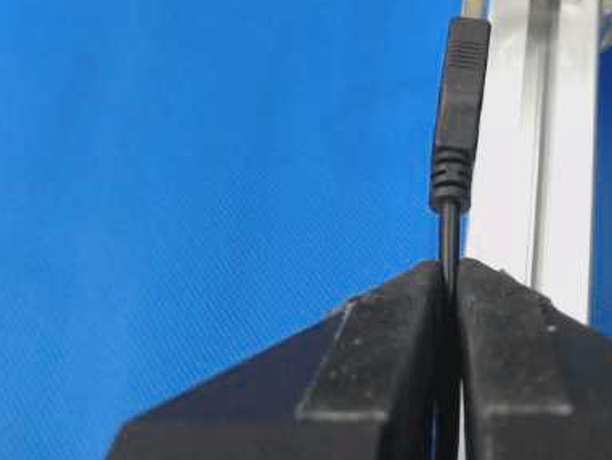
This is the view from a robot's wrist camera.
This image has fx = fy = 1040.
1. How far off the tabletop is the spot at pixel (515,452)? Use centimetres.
16.6
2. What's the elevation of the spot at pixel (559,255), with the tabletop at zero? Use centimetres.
2.5
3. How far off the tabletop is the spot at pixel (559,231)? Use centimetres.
2.5
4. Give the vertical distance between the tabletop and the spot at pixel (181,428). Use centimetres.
16.6
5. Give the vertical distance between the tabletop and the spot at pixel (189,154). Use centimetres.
0.0
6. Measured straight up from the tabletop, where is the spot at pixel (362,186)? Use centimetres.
0.0
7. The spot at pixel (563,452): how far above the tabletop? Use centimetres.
16.7
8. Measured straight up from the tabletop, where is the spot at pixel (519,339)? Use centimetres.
14.8
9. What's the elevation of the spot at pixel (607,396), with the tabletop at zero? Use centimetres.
15.9
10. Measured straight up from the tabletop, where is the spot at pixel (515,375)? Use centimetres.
15.5
